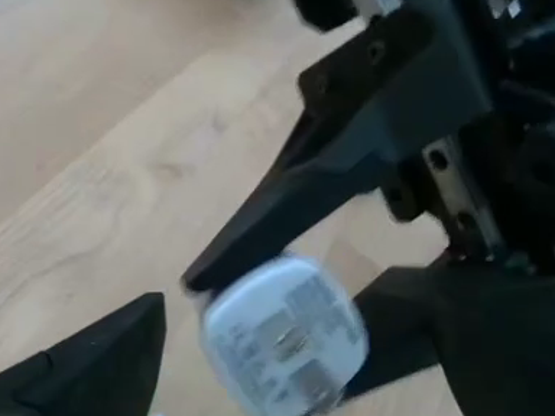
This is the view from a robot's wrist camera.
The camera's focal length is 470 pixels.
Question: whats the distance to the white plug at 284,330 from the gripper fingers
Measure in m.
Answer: ~0.019 metres

